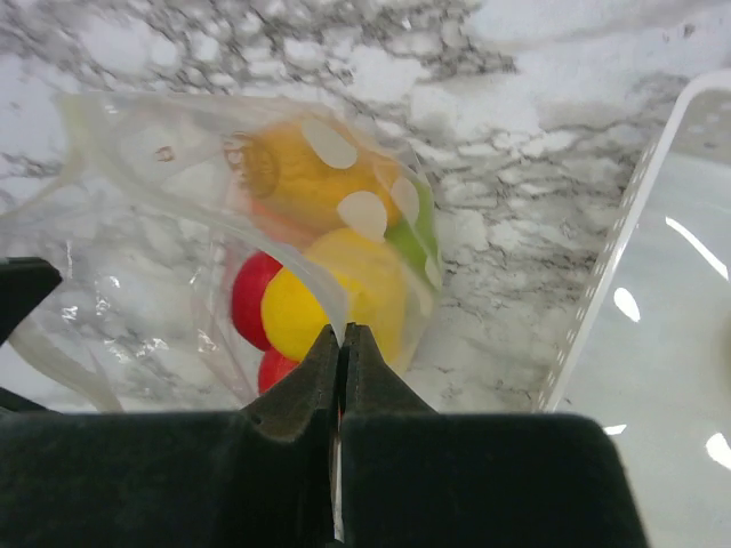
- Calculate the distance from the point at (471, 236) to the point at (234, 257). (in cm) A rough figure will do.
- Approx. 19 centimeters.
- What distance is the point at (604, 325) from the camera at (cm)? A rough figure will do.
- Approx. 30 centimeters.
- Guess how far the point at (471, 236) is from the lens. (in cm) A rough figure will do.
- Approx. 32 centimeters.
